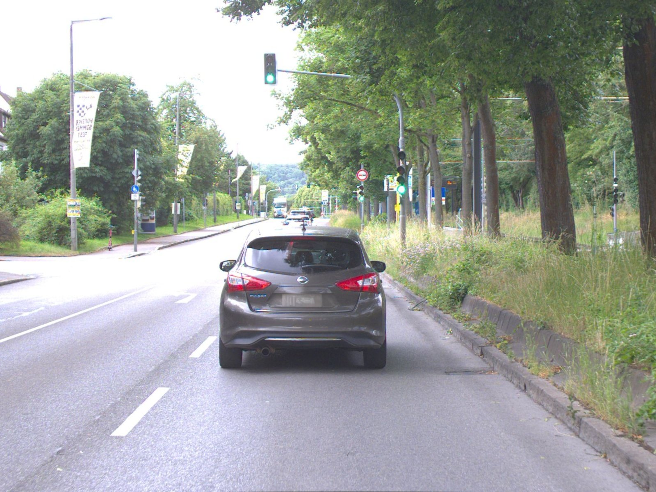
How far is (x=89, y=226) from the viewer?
6660cm

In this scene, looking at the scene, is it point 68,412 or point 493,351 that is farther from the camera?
point 493,351

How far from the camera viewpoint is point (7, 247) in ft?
202

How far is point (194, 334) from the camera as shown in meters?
19.5

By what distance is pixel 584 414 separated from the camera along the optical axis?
10.4 meters

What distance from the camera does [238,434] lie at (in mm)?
10331

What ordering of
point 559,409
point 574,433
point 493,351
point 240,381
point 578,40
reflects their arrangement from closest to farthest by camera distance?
point 574,433 → point 559,409 → point 240,381 → point 493,351 → point 578,40

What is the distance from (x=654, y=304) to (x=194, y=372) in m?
4.93

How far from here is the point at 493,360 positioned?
52.9 ft

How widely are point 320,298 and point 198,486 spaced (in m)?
5.65

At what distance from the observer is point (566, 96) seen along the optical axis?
1045 inches

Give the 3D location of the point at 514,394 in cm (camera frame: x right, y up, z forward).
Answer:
(171, -135, 1288)

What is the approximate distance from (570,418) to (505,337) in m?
5.33

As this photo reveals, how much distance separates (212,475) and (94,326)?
1298cm

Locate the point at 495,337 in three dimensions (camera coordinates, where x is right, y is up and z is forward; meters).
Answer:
(1.96, -1.06, 16.36)

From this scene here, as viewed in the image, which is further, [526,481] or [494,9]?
[494,9]

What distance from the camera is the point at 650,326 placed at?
433 inches

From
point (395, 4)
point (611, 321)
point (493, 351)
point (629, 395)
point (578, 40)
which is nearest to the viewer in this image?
point (629, 395)

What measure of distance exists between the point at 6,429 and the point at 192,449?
1.61 meters

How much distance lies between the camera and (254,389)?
1328 cm

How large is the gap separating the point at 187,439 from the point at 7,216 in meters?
52.6

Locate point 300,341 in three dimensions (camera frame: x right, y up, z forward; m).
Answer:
(-0.27, -0.93, 13.84)

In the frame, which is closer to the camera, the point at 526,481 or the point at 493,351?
the point at 526,481
